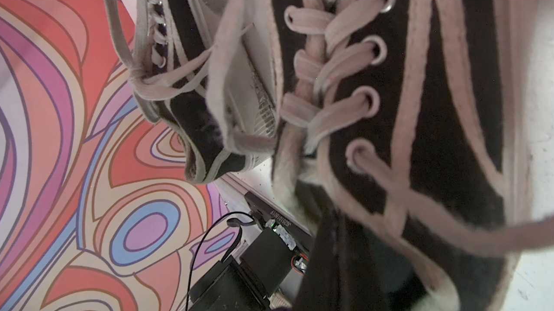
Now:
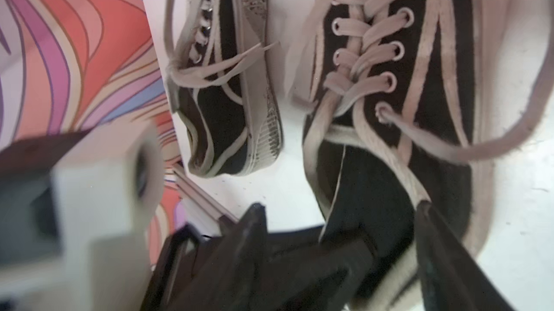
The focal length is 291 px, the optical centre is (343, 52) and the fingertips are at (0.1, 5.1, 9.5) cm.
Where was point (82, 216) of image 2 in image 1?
out of view
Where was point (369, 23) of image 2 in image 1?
[332, 11]
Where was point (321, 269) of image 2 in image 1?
out of view
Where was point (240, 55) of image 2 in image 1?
[206, 53]
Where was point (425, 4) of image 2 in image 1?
out of view
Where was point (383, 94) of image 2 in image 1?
[359, 124]
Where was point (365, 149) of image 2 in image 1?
[339, 209]
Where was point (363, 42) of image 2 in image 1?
[326, 42]
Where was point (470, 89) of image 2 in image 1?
[495, 97]
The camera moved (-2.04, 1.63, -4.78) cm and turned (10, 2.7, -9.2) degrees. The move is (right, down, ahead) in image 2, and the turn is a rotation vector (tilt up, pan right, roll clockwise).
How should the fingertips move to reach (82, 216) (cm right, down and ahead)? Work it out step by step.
Same point in image 1: out of view, so can't triangulate
Estimated depth: about 9.9 cm
Right of the camera: about -8.9 cm
Down from the camera: about 5.2 cm
From the fingertips = (right, down, depth) - fingertips = (-8.9, 5.2, 9.9) - (0.1, 5.1, 9.5) = (-9.0, 0.1, 0.4) cm
Between the fingers? no
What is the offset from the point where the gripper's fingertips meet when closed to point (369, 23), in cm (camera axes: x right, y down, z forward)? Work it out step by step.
Same point in image 1: (332, 11)
Lens distortion: small
Without the rotation = (332, 11) rotated by (-10, -2.7, 9.2) degrees = (321, 59)
Shift in x = 321 - 369 = -48 px
Pixels from centre = 321 - 343 = -22 px
Depth = (focal length * move right - pixels from centre * move ahead) / shift = (291 * (-2.04) - (-22) * (-4.78)) / (-48) = (-593.64 - 105.16) / (-48) = -698.8 / (-48) = 14.6 cm
Right of the camera = (x - centre x) * depth / focal length = (369 - 343) * 14.6 / 291 = 1.3 cm
Down from the camera = (y - centre y) * depth / focal length = (23 - 52) * 14.6 / 291 = -1.5 cm
From the fingertips = (right, down, depth) - fingertips = (1.3, -1.5, 14.6) - (0.1, 5.1, 9.5) = (1.2, -6.6, 5.1) cm
Between the fingers? no
